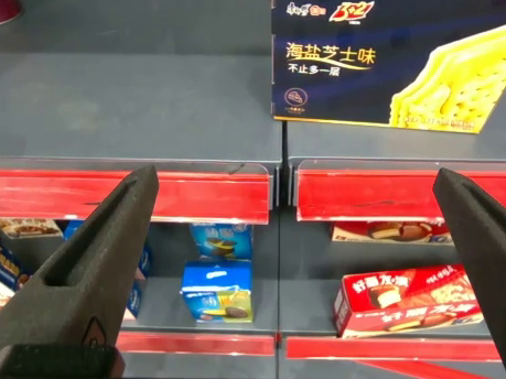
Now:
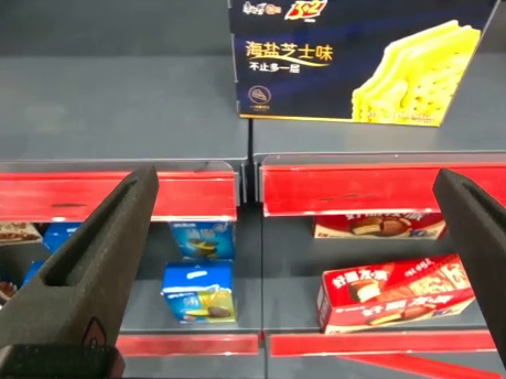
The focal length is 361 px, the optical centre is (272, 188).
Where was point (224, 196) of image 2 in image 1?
[257, 199]
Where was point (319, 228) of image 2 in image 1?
[337, 231]
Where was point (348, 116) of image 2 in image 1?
[386, 121]
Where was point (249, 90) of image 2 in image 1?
[285, 92]
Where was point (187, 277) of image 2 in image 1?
[207, 276]
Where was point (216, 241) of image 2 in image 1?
[234, 241]
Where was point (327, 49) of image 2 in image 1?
[370, 52]
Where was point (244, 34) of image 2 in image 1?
[285, 35]
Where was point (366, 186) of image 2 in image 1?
[403, 193]
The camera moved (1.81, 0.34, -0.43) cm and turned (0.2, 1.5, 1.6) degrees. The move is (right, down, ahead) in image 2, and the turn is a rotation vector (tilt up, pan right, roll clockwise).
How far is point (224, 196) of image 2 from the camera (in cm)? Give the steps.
In image 1: (257, 199)
Lens distortion: small
Without the rotation = (257, 199) rotated by (-0.2, -1.5, -1.6) degrees = (248, 201)
Disparity in x = 248 - 224 = 24 px
Pixels from centre = 248 - 272 = -24 px
Depth = (focal length · move right - pixels from centre · move ahead) / disparity = (361 · 1.81 - (-24) · (-0.43)) / 24 = (653.41 - 10.32) / 24 = 643.09 / 24 = 26.8 cm
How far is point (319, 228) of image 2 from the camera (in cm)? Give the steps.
In image 1: (337, 231)
Lens distortion: small
Without the rotation = (337, 231) rotated by (-0.2, -1.5, -1.6) degrees = (328, 230)
Disparity in x = 328 - 319 = 9 px, too small to triangulate
Depth ≈ 67.5 cm
